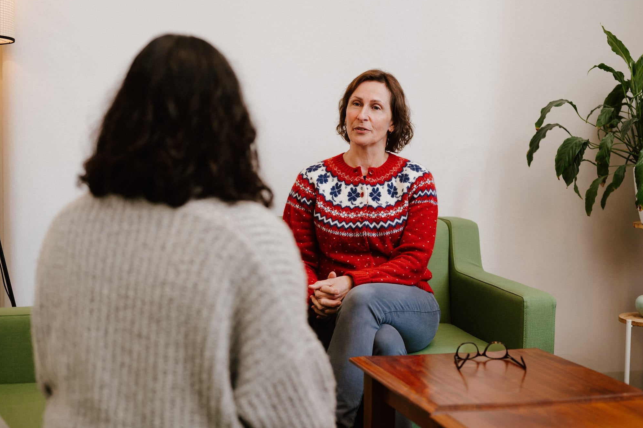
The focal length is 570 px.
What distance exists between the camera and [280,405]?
0.73 metres

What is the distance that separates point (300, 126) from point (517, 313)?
1.19 meters

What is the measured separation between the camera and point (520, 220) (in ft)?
9.17

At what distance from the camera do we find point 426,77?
2.62 meters

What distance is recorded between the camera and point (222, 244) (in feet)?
2.39

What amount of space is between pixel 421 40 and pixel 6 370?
2.07 m

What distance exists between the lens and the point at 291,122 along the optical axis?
249 centimetres

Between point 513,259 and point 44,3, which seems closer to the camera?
point 44,3

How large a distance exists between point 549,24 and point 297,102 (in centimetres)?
130

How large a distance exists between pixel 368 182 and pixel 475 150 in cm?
89

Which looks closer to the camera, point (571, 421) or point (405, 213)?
point (571, 421)

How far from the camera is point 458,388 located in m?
1.26

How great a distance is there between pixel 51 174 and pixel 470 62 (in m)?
1.88

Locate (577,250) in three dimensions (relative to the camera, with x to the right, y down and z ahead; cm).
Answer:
(128, 18, 288)

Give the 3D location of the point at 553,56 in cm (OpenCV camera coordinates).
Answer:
(112, -76, 276)

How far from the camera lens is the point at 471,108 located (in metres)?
2.69

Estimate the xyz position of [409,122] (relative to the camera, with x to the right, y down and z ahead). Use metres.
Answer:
(0.34, -0.35, 2.19)

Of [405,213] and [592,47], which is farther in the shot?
[592,47]

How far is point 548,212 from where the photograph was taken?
2.82 meters

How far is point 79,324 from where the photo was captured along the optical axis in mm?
754

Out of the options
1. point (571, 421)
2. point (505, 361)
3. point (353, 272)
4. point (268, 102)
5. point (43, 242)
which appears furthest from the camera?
point (268, 102)

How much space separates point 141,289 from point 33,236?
68.9 inches

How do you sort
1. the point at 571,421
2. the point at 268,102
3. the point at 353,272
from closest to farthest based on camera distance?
the point at 571,421
the point at 353,272
the point at 268,102
